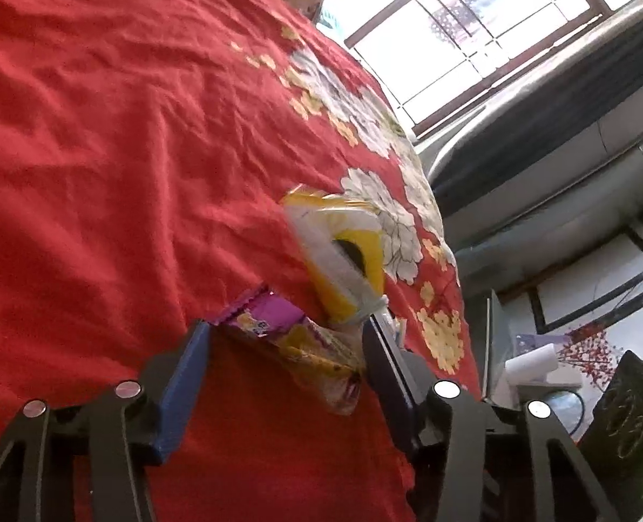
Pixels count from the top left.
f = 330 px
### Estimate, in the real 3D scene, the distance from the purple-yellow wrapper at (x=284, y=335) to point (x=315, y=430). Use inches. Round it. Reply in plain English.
The estimated distance from point (x=315, y=430) to the purple-yellow wrapper at (x=284, y=335) is 2 inches.

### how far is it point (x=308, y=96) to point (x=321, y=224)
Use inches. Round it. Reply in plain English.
The straight-line distance between point (x=308, y=96) and point (x=321, y=224) is 7 inches.

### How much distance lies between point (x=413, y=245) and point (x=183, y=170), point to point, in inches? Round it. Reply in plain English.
Point (x=413, y=245) and point (x=183, y=170) are 9 inches apart.

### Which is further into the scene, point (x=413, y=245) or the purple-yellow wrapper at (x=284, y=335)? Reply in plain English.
When point (x=413, y=245) and the purple-yellow wrapper at (x=284, y=335) are compared by camera distance, the farther is point (x=413, y=245).

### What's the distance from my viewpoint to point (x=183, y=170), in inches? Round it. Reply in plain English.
Along the camera's viewing axis, point (x=183, y=170) is 6 inches out.

